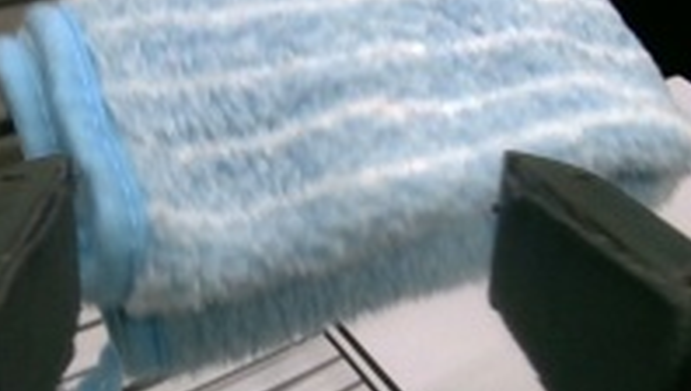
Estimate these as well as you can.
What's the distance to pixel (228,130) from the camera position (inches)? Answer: Around 5.3 inches
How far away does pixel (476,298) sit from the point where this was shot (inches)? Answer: Around 19.8 inches
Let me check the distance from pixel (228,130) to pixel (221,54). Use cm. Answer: Around 1.5 centimetres
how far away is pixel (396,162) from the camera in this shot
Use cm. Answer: Around 14.2 centimetres
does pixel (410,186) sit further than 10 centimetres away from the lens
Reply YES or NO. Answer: YES
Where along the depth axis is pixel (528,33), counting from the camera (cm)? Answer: Around 17.0 centimetres
